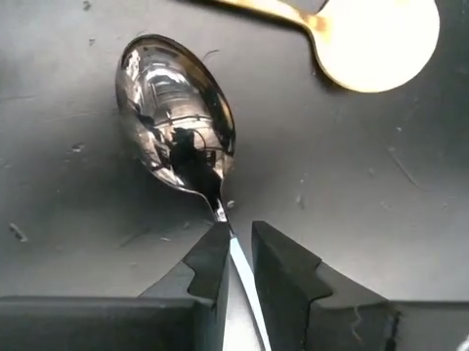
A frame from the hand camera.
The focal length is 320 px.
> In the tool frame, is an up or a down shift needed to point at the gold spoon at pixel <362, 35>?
up
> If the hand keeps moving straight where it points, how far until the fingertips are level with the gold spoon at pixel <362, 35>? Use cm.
3.0cm
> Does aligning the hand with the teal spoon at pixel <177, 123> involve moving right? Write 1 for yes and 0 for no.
0
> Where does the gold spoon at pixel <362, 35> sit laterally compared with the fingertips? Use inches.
right by 1.8in
